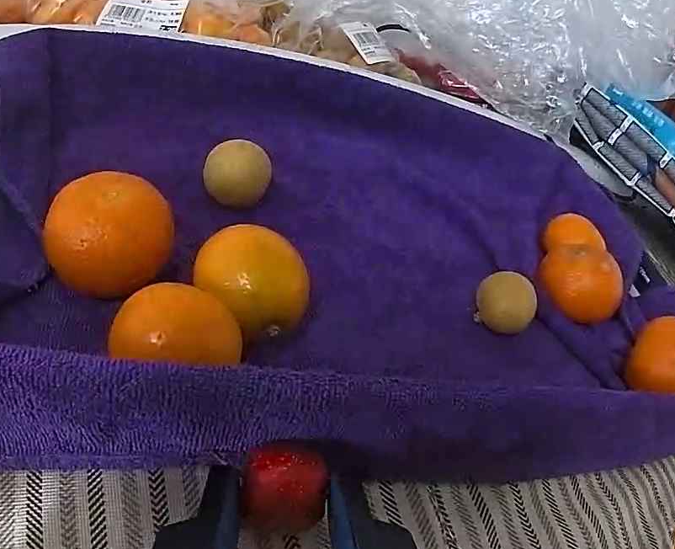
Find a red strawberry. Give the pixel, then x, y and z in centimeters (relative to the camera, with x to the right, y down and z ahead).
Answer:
(284, 488), at (-1.1, 4.7, 10.6)

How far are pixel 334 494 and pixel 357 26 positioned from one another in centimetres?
32.6

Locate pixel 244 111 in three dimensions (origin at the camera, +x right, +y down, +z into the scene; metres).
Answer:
(-0.045, -0.084, 0.253)

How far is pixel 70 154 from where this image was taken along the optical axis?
0.192 meters

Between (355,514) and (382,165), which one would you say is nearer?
(355,514)

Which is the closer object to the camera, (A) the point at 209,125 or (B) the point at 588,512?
(B) the point at 588,512

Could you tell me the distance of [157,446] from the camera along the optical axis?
0.106 m

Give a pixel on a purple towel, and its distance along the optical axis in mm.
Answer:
[375, 159], 268 mm

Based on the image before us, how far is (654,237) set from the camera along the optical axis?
403mm

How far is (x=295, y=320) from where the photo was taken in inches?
5.95

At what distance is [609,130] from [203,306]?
15.22 inches

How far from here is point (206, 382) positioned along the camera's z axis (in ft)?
0.335

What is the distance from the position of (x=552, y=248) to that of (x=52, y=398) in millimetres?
216

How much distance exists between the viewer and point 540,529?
0.476ft

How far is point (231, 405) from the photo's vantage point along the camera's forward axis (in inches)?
4.15

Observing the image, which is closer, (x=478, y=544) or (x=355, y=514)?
(x=355, y=514)

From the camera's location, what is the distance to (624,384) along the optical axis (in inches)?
8.05

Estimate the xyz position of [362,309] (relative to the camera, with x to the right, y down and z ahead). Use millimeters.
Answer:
(9, 12, 182)

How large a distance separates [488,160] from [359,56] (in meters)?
0.111
